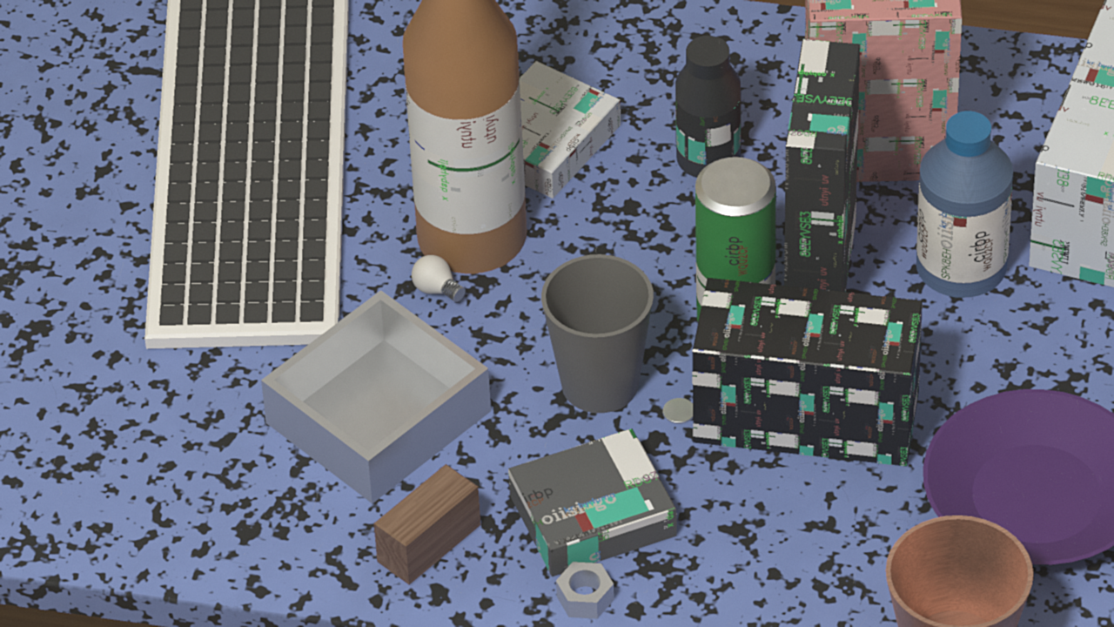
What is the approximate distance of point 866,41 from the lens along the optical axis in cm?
316.6

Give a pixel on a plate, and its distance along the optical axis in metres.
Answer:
(1030,471), 3.083 metres

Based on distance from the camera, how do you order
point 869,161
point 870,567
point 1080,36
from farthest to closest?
1. point 1080,36
2. point 869,161
3. point 870,567

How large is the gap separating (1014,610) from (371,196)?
24.02 inches

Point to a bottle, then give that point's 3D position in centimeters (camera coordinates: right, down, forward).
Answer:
(964,210), at (27.1, -6.9, 312.9)

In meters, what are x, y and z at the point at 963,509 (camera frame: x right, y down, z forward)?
(0.264, 0.127, 3.056)

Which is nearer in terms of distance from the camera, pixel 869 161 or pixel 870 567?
pixel 870 567

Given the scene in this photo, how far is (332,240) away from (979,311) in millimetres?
444

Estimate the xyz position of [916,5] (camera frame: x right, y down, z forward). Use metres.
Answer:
(0.242, -0.207, 3.158)

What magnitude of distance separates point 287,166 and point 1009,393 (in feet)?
1.760

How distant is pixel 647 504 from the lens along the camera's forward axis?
9.976 ft

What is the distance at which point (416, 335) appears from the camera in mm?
3140

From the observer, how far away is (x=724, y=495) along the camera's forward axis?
3.082m

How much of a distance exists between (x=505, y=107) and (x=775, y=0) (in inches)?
53.99

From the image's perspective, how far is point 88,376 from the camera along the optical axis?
124.73 inches

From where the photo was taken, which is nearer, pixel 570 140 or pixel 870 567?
pixel 870 567

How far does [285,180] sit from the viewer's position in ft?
10.702

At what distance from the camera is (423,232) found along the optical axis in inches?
126.59

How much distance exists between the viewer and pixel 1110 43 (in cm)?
320.8
